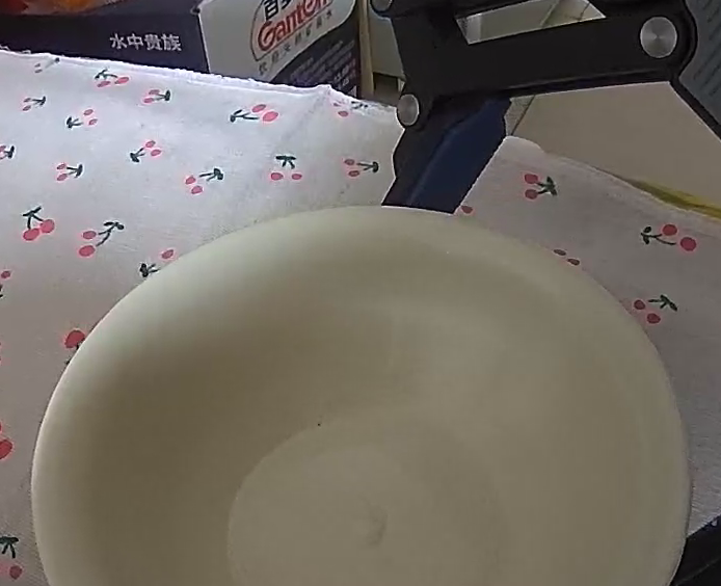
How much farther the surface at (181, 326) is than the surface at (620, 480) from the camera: 24 mm.
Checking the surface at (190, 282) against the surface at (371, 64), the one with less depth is the surface at (190, 282).
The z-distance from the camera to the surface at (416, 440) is 157 mm.
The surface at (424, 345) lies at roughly 160 mm from the camera.
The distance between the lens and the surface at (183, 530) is 133 mm.
